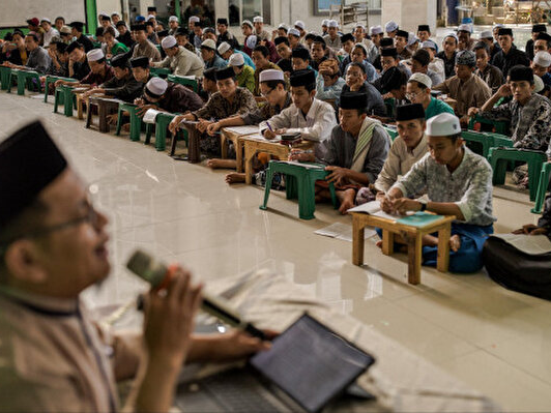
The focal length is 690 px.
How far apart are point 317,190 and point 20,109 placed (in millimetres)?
8094

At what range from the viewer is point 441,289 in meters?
4.30

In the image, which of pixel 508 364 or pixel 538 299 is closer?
pixel 508 364

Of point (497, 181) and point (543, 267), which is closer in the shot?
point (543, 267)

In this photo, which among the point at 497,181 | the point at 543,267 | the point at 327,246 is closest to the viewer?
the point at 543,267

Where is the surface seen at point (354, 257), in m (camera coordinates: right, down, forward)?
(0.55, 0.35, 4.76)

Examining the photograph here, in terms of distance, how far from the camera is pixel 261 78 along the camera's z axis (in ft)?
23.9

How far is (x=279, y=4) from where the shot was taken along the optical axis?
23.1m

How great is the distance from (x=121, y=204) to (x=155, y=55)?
292 inches

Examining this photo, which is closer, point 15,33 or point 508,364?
point 508,364

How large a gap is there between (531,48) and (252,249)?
30.4ft

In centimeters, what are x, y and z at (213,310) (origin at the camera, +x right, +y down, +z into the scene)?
(-18, 30, 201)

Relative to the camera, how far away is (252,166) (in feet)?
23.7

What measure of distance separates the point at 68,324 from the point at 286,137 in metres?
4.95

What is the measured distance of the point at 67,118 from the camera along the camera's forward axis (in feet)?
37.3

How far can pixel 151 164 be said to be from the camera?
8.04m

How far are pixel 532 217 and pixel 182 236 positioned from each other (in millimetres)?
2879

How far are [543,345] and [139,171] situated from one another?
5203 mm

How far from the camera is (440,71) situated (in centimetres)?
1013

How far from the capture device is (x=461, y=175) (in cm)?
469

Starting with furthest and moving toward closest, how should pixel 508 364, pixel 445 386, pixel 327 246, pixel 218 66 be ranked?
pixel 218 66 > pixel 327 246 > pixel 508 364 > pixel 445 386

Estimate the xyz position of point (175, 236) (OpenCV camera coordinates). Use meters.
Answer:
(-0.79, 0.24, 5.51)

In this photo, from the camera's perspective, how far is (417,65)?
9.15m
